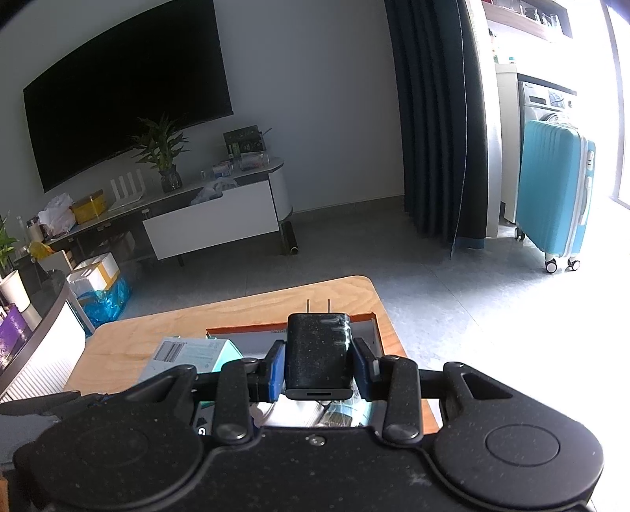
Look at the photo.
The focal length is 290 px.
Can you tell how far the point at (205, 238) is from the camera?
Roughly 120.3 centimeters from the viewpoint.
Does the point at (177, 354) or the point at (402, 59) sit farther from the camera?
The point at (402, 59) is farther.
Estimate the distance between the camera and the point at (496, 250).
Its depth is about 118.9 centimeters.
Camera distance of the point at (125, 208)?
The point at (125, 208) sits about 122.6 centimeters away.
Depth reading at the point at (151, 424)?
I'd say 5.3 centimeters.
